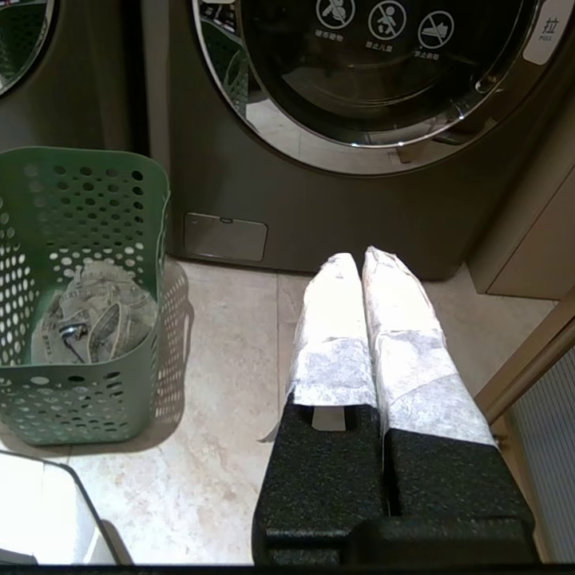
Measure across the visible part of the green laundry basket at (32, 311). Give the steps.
Actual size ≈ 44.2 cm
Endpoints: (25, 441), (42, 148)
Size in the image = √((42 - 25)² + (441 - 148)²) = 293 px
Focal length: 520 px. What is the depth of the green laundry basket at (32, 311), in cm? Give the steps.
Depth = focal length · actual size / size in the image = 520 · 44.2 / 293 = 78.4 cm
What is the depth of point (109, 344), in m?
0.848
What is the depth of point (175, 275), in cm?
107.9
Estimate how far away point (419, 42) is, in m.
0.737
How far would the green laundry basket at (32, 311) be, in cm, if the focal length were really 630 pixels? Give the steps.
Depth = focal length · actual size / size in the image = 630 · 44.2 / 293 = 95.0 cm
